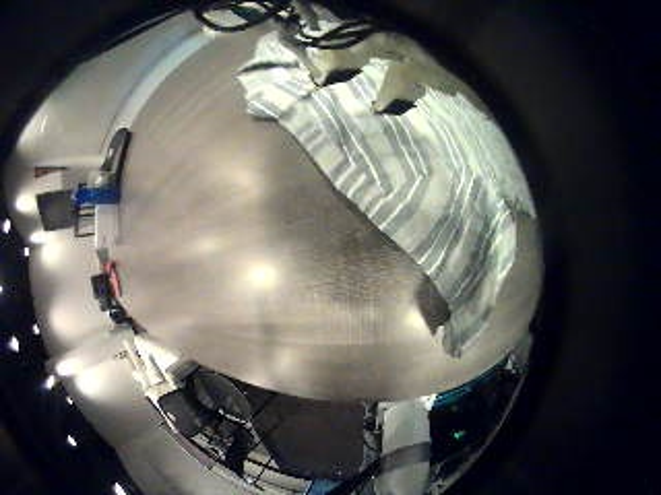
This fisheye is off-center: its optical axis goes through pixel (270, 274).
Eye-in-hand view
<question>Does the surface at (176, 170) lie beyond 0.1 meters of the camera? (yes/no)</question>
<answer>yes</answer>
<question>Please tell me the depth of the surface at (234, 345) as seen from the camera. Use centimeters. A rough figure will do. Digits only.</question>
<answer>23</answer>
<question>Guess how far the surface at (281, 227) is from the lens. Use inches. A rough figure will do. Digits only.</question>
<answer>6</answer>
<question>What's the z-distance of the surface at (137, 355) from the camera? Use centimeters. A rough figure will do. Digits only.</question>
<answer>205</answer>
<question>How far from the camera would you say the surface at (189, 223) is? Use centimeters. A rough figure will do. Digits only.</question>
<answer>23</answer>
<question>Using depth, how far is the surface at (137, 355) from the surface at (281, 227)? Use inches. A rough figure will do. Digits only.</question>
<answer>135</answer>
